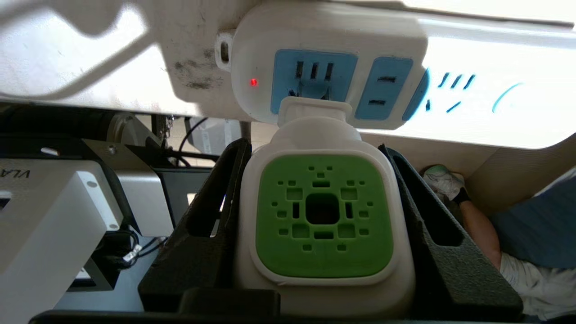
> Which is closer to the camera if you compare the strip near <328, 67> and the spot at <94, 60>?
the strip near <328, 67>
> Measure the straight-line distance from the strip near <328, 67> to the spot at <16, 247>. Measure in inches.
~13.9 in
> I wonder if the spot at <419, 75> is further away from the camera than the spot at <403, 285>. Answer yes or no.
yes
